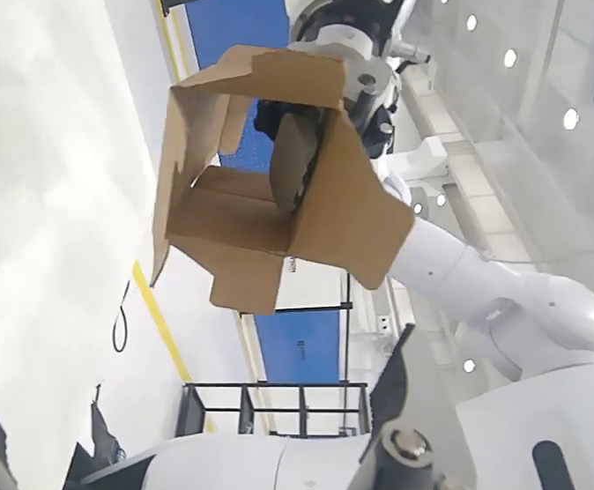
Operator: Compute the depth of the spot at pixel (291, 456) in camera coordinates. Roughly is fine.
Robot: 51 centimetres.
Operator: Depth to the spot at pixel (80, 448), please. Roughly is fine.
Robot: 75 centimetres.
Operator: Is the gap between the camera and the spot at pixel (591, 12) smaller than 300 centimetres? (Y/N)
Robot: N.
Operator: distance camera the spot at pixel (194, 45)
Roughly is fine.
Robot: 304 centimetres.
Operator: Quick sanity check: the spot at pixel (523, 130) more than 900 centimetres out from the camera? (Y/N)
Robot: N.
